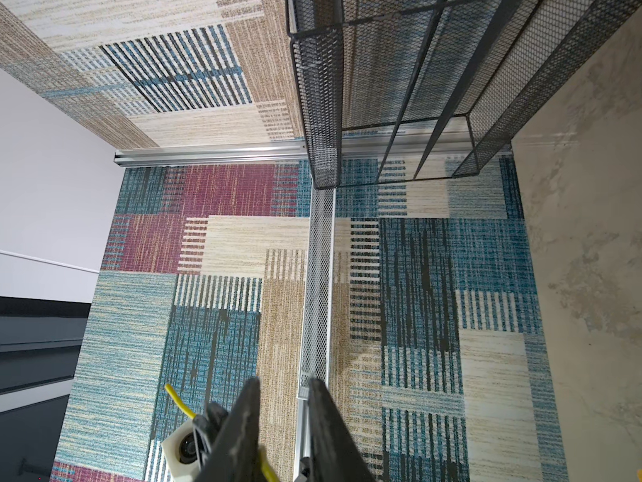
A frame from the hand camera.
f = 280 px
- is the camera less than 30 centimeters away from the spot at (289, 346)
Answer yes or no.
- no
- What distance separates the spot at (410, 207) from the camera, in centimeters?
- ~64.9 centimeters
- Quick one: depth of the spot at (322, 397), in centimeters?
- ~8.3 centimeters
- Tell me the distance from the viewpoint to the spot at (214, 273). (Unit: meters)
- ~0.636 meters
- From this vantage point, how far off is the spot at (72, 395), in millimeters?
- ~576 millimeters
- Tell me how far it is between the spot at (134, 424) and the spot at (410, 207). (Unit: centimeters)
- ~74.3 centimeters
